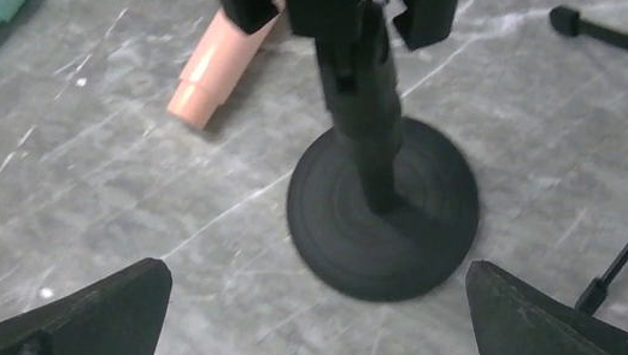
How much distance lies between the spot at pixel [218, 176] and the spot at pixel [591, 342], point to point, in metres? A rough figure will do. 0.27 m
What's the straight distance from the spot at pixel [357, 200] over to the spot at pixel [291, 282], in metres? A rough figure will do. 0.06 m
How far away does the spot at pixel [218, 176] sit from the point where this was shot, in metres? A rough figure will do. 0.33 m
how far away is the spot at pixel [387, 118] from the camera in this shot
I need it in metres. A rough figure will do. 0.16 m
